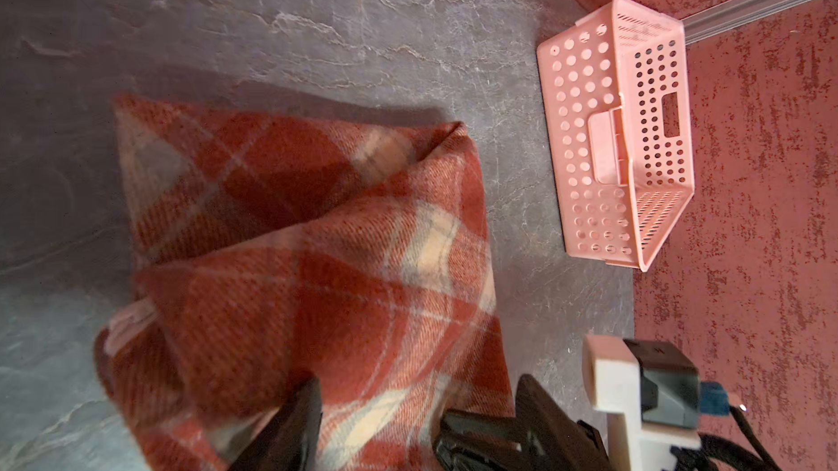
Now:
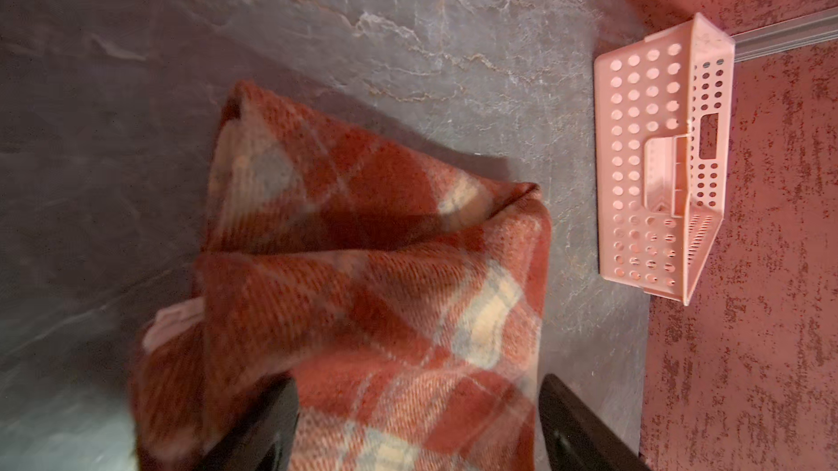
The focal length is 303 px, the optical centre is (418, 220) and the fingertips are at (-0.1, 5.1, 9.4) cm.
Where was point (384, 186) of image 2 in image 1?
[285, 154]
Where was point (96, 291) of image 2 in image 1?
[32, 247]
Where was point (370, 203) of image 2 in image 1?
[275, 172]
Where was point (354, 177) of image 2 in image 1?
[248, 152]
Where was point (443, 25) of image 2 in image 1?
[363, 21]
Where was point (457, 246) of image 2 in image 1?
[386, 194]
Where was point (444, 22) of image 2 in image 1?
[365, 18]
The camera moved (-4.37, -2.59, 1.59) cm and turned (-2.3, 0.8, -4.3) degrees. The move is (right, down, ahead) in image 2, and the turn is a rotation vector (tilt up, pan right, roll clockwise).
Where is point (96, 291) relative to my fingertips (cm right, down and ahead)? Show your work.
In image 1: (32, 247)
Lens distortion: small
With the camera's turn undone = (32, 247) rotated by (2.3, -0.8, 4.3) degrees = (21, 206)
Disparity in y = 206 - 291 = -85 px
Pixels from centre = 206 - 220 = -14 px
Depth = (focal length · move down - pixels from centre · move ahead) / disparity = (303 · (-2.59) - (-14) · 1.59) / (-85) = (-784.77 - (-22.26)) / (-85) = -762.51 / (-85) = 9.0 cm
Right of the camera = (x - centre x) · depth / focal length = (96 - 418) · 9.0 / 303 = -9.6 cm
Down from the camera = (y - centre y) · depth / focal length = (291 - 220) · 9.0 / 303 = 2.1 cm
Offset = (right, down, depth) - fingertips = (-9.6, 2.1, 9.0) - (-0.1, 5.1, 9.4) = (-9.5, -3.0, -0.4) cm
Between the fingers? no
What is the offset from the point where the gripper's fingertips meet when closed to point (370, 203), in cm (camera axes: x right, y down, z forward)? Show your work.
In image 1: (275, 172)
Lens distortion: small
With the camera's turn undone = (275, 172) rotated by (2.3, -0.8, 4.3) degrees = (273, 148)
Disparity in x = 273 - 370 = -97 px
Pixels from centre = 273 - 418 = -145 px
Depth = (focal length · move right - pixels from centre · move ahead) / disparity = (303 · (-4.37) - (-145) · 1.59) / (-97) = (-1324.11 - (-230.55)) / (-97) = -1093.56 / (-97) = 11.3 cm
Right of the camera = (x - centre x) · depth / focal length = (370 - 418) · 11.3 / 303 = -1.8 cm
Down from the camera = (y - centre y) · depth / focal length = (203 - 220) · 11.3 / 303 = -0.6 cm
Offset = (right, down, depth) - fingertips = (-1.8, -0.6, 11.3) - (-0.1, 5.1, 9.4) = (-1.7, -5.7, 1.9) cm
Between the fingers? no
